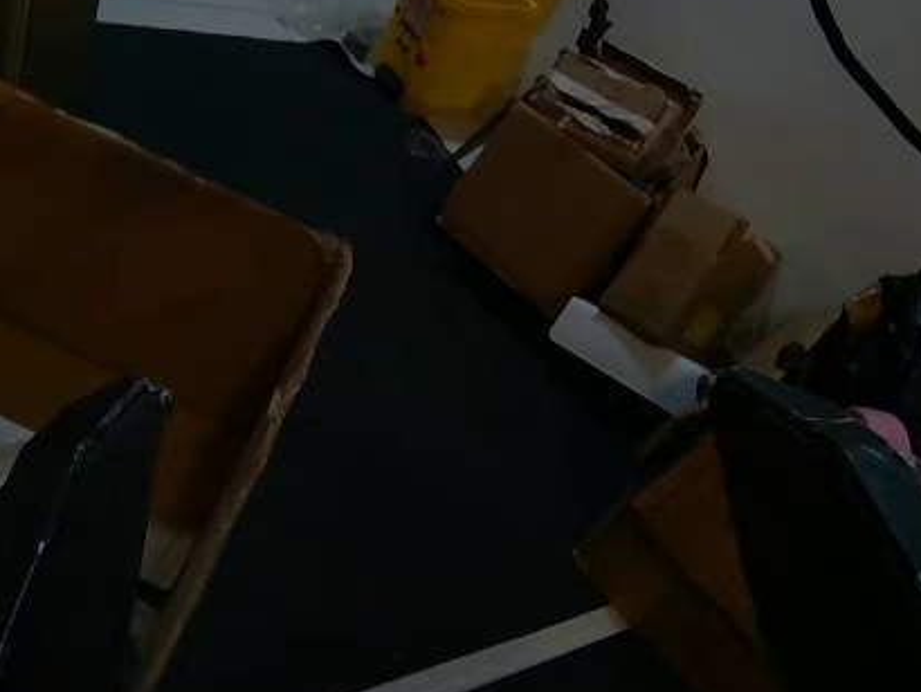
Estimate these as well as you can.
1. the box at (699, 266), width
roughly 170 mm
